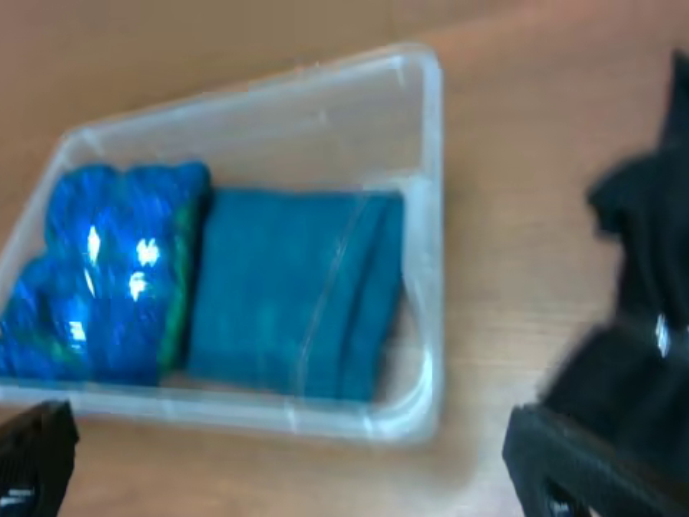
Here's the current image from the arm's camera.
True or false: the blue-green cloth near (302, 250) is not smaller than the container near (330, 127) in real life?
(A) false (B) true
A
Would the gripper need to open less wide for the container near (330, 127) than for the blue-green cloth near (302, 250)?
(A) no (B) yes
A
